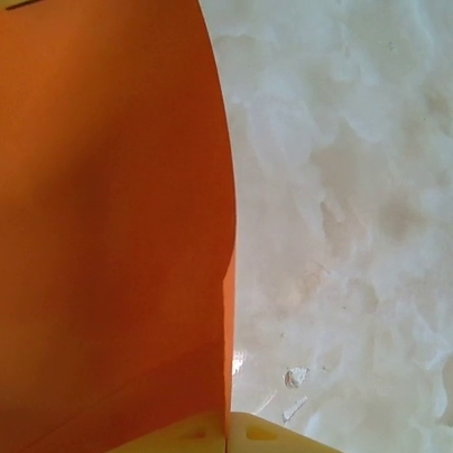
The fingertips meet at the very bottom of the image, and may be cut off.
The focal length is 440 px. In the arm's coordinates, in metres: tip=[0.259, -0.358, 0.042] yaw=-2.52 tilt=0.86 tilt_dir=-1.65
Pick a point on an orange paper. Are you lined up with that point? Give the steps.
Orange paper: pixel (55, 213)
Where the gripper would land if it went straight down: (165, 417)
Gap right in the picture ≈ -0.032 m
Gap up in the picture ≈ 0.049 m
Picture right, in the arm's axes = (cos(yaw), sin(yaw)) = (cos(-2.52), sin(-2.52)) = (-0.813, -0.582)
Picture up, in the arm's axes = (-sin(yaw), cos(yaw)) = (0.582, -0.813)
Move = gap right × picture right + gap up × picture up = -0.032 × (-0.813, -0.582) + 0.049 × (0.582, -0.813) = (0.055, -0.021) m
Target = tip + move = (0.259, -0.358) + (0.055, -0.021) = (0.314, -0.379) m
Distance to move = √(0.055² + (-0.021)²) = 0.059 m
Lined up (within 0.02 m)? 0.059 ≥ 0.02, so no
